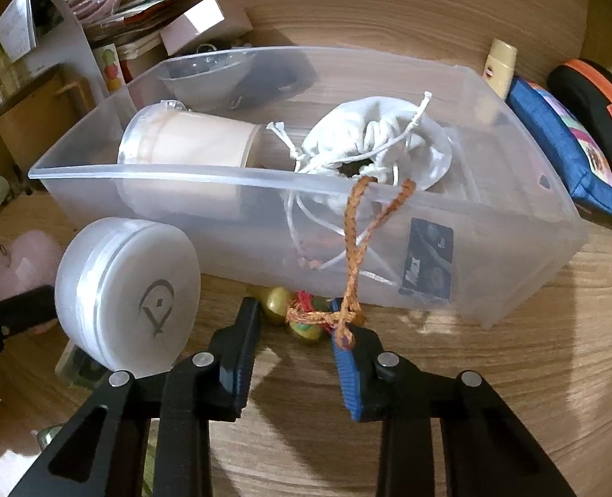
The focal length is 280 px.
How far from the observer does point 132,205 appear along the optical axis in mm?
99

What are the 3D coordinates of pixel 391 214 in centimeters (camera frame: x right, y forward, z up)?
(2.4, 7.4, 0.9)

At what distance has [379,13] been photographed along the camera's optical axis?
8.33 inches

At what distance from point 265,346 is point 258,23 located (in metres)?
0.318

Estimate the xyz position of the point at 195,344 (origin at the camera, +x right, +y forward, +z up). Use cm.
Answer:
(-5.1, 12.0, -4.6)

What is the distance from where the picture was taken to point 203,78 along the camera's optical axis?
0.197 metres

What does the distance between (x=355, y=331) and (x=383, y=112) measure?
0.107 meters

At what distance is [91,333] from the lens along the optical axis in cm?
6.5

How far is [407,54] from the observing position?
244 mm

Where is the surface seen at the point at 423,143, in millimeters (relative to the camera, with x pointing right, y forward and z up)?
(68, 143, 59)

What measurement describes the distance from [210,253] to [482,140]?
168 mm

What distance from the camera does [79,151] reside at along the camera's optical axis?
0.125 meters

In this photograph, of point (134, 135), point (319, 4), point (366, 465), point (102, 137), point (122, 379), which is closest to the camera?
point (122, 379)

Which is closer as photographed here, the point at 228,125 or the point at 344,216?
the point at 344,216

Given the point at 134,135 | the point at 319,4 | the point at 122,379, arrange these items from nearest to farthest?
the point at 122,379
the point at 134,135
the point at 319,4

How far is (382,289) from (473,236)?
2.02 inches

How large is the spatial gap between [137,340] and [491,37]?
401 mm

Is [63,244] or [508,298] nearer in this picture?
[508,298]

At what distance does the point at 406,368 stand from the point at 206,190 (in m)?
0.081

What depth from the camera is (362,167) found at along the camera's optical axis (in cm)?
13.1

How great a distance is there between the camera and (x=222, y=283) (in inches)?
5.49

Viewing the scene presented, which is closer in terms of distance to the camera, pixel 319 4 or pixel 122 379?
pixel 122 379

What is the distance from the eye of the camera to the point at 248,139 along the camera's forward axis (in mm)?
122
